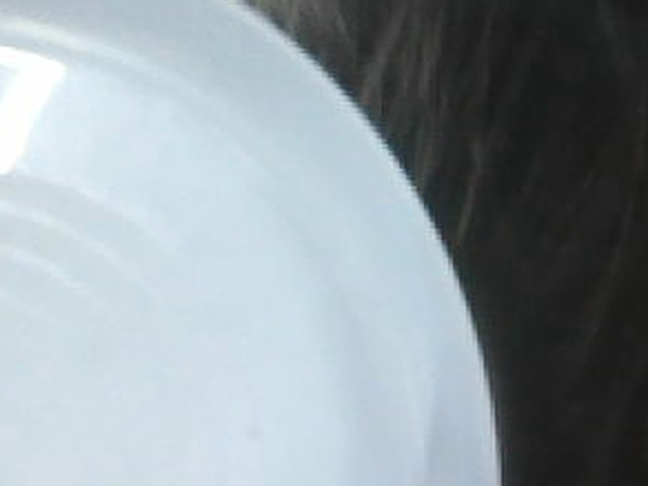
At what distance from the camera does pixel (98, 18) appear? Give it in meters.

0.209 meters

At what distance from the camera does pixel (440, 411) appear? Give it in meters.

0.182 meters

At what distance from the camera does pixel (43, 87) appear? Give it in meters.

0.206 meters

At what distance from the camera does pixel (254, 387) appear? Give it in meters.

0.186 meters

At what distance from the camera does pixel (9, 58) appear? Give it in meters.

0.209 meters

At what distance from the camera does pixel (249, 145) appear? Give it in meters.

0.199 meters

